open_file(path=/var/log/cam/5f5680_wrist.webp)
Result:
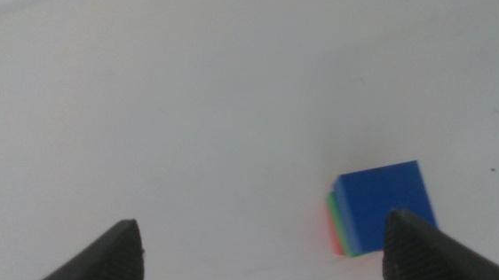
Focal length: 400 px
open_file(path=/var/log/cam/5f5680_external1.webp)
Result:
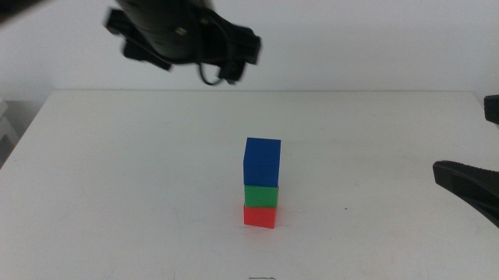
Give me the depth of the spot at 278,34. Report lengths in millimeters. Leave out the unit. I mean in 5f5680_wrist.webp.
452
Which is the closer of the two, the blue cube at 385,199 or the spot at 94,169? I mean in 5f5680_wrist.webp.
blue cube at 385,199
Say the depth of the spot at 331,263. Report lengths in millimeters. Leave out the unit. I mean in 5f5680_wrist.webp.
384
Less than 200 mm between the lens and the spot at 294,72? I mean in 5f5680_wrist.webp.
No
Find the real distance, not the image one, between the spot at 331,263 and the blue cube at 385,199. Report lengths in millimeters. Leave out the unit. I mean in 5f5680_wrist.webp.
157
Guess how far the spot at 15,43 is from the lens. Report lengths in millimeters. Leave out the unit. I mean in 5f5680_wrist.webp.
477
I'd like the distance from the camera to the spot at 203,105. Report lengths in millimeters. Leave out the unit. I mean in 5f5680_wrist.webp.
439
